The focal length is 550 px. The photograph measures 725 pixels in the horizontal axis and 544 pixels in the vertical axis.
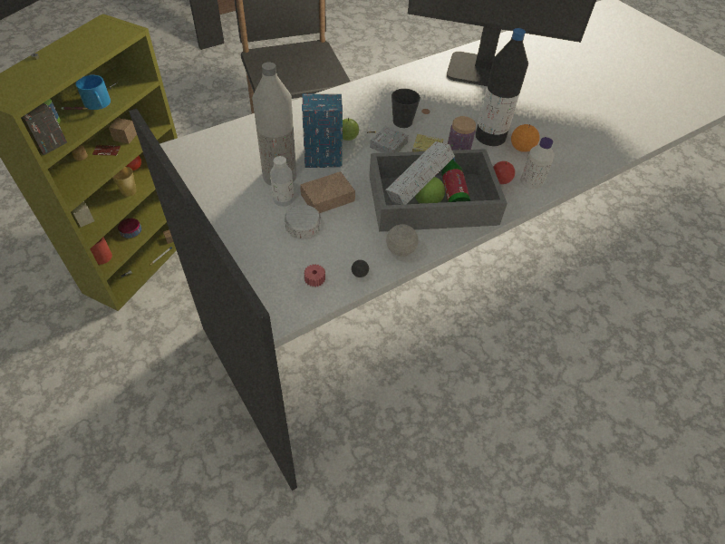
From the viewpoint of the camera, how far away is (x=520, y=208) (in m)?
1.385

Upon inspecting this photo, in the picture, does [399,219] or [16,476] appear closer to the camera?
[399,219]

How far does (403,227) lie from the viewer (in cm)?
122.8

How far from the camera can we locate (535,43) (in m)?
1.903

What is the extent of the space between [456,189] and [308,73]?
1.495 meters

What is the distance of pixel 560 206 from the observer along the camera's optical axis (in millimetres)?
2707

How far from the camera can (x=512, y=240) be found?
2548 mm

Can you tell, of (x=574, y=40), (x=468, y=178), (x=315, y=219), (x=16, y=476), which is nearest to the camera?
(x=315, y=219)

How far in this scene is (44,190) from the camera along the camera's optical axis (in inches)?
67.96

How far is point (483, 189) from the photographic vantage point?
1411mm

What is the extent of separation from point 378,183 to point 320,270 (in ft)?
0.883

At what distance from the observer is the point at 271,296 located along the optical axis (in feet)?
3.882

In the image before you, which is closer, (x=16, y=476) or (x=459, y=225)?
(x=459, y=225)

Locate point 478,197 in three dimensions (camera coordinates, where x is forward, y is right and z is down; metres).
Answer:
(1.401, 0.296, -0.192)

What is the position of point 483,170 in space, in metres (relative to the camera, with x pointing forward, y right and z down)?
(1.401, 0.310, -0.261)

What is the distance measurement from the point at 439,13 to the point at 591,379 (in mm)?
1436

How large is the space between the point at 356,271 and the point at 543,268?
58.91 inches

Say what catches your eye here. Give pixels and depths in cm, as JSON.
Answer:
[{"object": "box", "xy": [323, 130], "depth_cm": 135.7}, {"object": "bottle", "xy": [282, 182], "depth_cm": 129.5}, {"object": "ball", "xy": [401, 240], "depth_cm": 121.4}]
